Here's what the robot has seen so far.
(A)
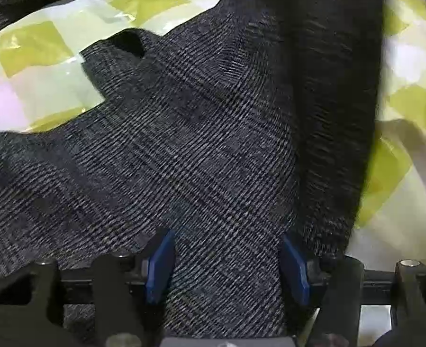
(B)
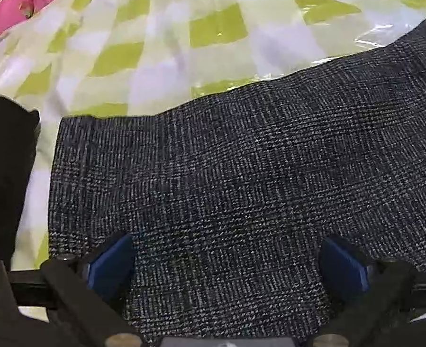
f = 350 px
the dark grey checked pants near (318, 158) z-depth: 16.8cm.
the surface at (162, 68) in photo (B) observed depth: 30.5cm.
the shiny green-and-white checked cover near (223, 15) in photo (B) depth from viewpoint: 32.6cm.
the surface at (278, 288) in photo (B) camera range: 14.5cm.
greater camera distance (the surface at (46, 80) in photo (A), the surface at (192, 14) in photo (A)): The surface at (192, 14) in photo (A).
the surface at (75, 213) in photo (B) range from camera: 16.2cm.
